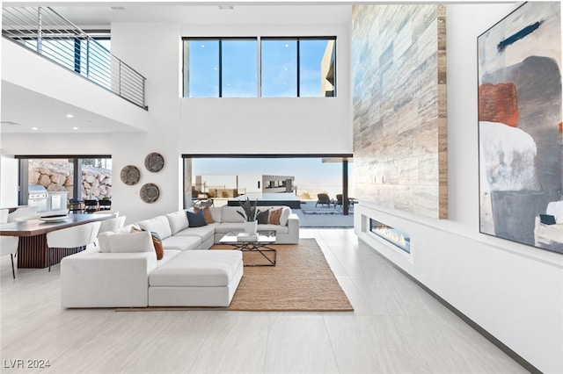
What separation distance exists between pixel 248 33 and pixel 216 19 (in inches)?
34.1

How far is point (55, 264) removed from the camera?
16.5 ft

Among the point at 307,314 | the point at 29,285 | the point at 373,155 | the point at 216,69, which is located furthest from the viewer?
the point at 216,69

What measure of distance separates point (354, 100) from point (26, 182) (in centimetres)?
919

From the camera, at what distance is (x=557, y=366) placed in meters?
1.88

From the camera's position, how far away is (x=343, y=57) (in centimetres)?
789

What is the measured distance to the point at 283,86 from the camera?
8055 millimetres

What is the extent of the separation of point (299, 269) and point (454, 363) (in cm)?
258

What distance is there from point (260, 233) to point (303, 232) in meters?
2.49

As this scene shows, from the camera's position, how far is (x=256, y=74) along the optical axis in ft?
26.4

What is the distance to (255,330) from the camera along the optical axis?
2.71 m

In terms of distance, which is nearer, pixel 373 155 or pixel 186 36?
pixel 373 155

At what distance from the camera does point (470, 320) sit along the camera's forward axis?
2771mm

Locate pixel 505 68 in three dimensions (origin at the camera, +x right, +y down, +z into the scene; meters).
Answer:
(1.76, -0.94, 2.34)

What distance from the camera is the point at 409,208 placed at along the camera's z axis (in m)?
3.93

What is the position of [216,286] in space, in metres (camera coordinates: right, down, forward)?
(-0.69, 1.07, 3.19)

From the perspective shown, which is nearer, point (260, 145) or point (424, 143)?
point (424, 143)

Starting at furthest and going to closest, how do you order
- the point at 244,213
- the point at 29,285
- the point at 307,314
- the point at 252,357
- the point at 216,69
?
the point at 216,69
the point at 244,213
the point at 29,285
the point at 307,314
the point at 252,357

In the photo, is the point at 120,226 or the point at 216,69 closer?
the point at 120,226

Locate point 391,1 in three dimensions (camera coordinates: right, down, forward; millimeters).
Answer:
(589, -992, 1584)

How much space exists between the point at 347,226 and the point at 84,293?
6.80 m

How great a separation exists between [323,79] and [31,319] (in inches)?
302

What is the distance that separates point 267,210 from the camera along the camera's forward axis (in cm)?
700
